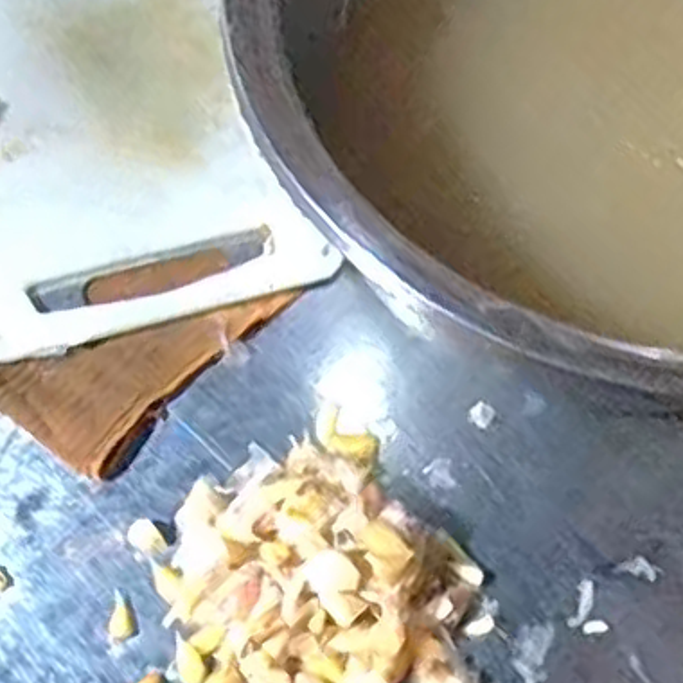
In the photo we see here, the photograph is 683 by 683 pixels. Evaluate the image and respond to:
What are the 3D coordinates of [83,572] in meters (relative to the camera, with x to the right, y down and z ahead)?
(-0.149, 0.133, 0.569)

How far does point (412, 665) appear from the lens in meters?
0.554

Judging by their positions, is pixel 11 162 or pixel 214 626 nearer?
pixel 214 626

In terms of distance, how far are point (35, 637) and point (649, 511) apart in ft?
1.207

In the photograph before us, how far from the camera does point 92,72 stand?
28.82 inches

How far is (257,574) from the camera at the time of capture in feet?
1.781

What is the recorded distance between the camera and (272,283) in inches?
26.15

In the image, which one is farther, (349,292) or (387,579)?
(349,292)

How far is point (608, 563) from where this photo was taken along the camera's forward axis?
601 millimetres

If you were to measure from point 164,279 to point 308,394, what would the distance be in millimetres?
119

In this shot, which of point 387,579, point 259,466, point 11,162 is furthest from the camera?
point 11,162

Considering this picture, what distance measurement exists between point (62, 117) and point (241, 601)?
0.360 metres

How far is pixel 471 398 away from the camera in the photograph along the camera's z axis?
2.105ft

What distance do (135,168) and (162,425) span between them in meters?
0.181

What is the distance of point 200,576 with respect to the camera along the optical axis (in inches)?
22.06

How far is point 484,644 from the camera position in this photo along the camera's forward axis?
0.563 m

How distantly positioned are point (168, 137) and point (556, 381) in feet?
0.991

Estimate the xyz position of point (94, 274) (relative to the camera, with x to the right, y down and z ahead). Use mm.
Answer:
(-158, -42, 656)

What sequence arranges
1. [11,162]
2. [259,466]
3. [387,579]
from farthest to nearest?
[11,162]
[259,466]
[387,579]

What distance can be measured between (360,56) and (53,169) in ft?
0.807

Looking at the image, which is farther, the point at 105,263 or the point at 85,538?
the point at 105,263

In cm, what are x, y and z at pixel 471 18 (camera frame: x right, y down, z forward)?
(9.1, -22.8, 78.9)

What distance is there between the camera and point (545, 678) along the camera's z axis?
557mm
